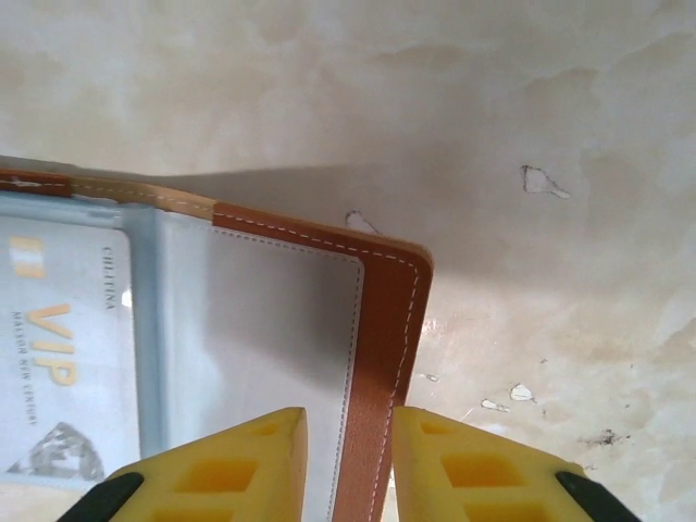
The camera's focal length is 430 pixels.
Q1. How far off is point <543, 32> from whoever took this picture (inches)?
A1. 4.3 inches

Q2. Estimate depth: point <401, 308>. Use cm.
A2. 10.3 centimetres

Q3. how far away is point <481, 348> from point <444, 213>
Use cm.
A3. 4.8 centimetres

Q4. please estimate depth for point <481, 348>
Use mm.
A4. 140 millimetres

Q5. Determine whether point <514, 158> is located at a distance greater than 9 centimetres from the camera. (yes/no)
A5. yes

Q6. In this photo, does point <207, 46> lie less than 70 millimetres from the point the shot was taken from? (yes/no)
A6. no

